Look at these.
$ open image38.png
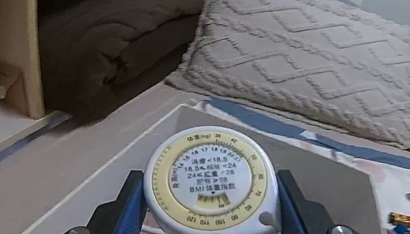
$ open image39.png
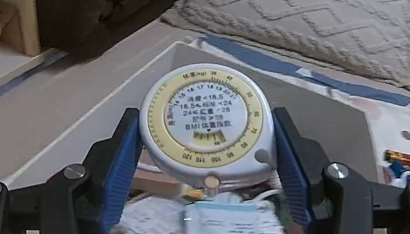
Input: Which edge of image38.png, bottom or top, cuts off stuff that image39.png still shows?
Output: bottom
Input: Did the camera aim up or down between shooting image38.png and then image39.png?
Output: down
